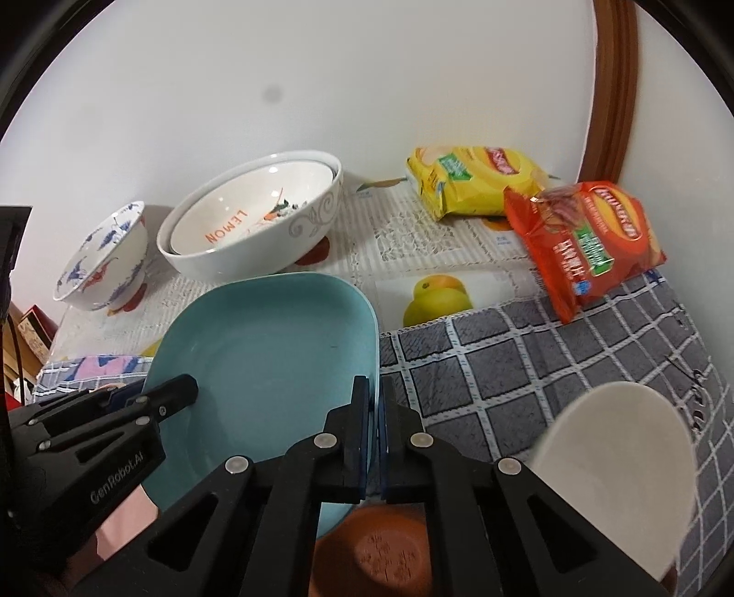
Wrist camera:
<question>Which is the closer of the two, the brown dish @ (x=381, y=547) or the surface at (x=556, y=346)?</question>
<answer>The brown dish @ (x=381, y=547), I think.</answer>
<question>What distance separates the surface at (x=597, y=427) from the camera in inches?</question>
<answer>The surface at (x=597, y=427) sits about 3.4 inches away.</answer>
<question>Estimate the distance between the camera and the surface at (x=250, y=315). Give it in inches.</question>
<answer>It's roughly 6.4 inches from the lens.</answer>
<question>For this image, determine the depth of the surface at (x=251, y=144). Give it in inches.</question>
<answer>I'd estimate 9.9 inches.</answer>
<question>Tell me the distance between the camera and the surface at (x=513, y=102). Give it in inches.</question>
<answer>9.7 inches, roughly.</answer>
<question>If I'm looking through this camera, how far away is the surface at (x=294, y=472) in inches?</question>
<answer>Somewhere near 2.5 inches.</answer>
